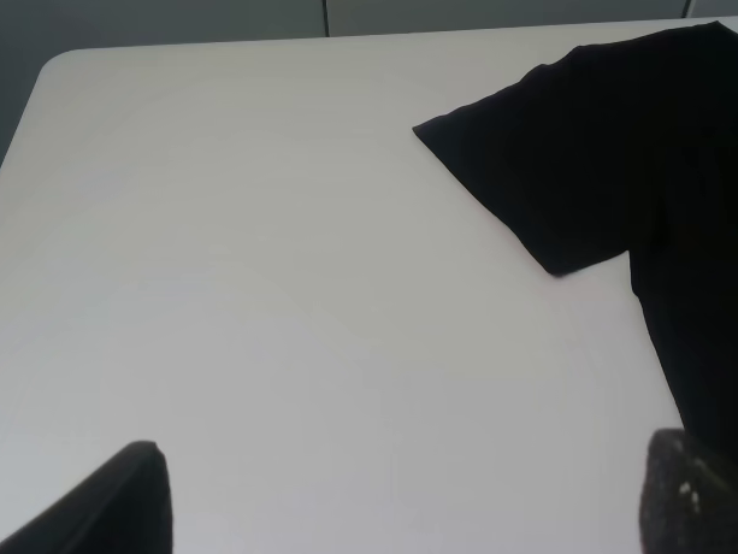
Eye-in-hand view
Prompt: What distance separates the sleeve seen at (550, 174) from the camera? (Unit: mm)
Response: 546

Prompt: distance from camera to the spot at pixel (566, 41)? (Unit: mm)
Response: 656

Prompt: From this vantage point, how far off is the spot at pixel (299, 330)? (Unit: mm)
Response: 458

